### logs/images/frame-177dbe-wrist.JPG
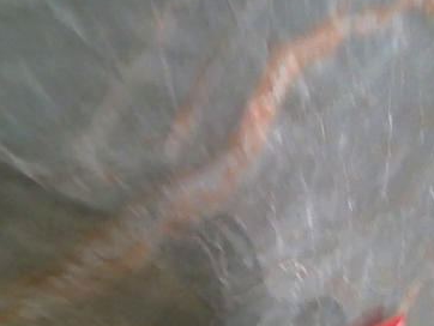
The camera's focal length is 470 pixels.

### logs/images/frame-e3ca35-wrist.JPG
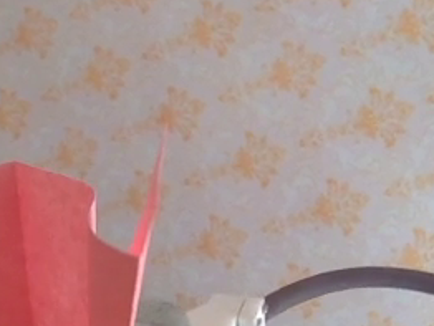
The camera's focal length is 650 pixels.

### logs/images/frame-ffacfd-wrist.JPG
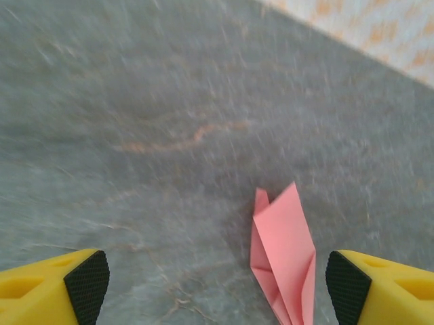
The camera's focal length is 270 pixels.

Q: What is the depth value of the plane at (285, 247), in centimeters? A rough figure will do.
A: 33cm
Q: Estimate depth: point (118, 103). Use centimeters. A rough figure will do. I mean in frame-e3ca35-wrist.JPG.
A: 72cm
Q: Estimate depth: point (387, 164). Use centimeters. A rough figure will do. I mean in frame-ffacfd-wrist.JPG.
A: 47cm
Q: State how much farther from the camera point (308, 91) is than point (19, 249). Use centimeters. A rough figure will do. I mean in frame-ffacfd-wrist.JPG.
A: 21cm
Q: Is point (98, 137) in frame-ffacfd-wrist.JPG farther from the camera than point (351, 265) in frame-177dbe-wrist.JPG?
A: yes
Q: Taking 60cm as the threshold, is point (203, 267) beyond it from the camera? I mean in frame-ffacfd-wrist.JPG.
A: no
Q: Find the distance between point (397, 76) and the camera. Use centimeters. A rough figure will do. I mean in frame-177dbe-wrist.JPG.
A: 11cm
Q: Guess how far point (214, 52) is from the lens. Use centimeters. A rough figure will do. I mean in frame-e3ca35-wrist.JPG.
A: 70cm
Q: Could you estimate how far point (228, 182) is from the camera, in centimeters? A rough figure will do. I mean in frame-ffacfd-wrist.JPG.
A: 32cm
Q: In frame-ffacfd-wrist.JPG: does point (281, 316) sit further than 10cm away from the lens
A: yes
